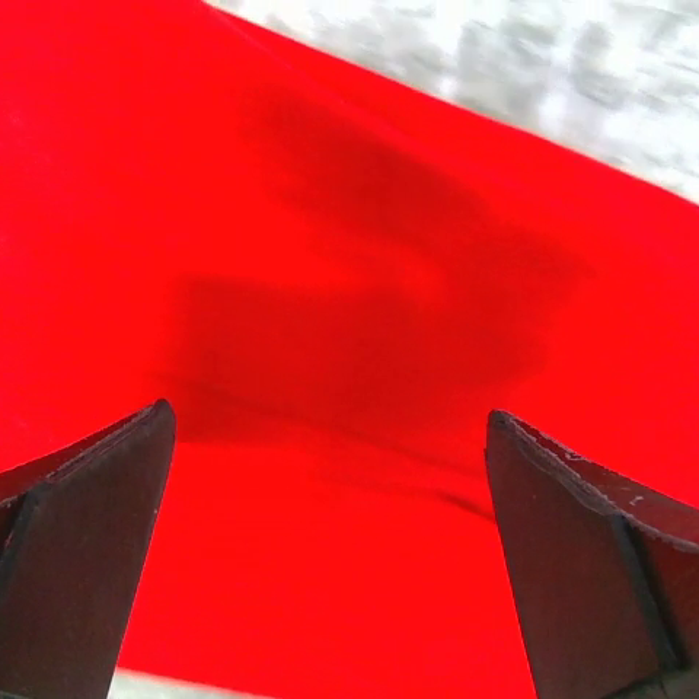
Relative to the jaws, the side-to-side position of the red cloth located at (153, 200) is 4.9 centimeters left.
For the fingertips to be even with the red cloth located at (153, 200), the arm must advance 5.1 centimeters.
